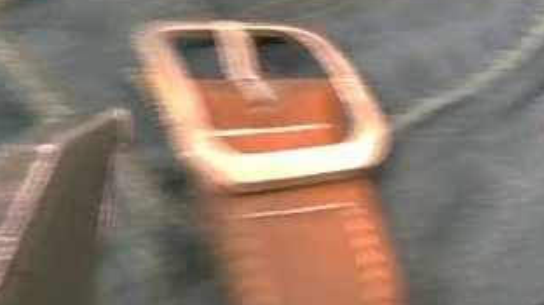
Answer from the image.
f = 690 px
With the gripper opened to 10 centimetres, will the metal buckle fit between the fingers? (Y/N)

Y

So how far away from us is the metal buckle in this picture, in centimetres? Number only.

12.7

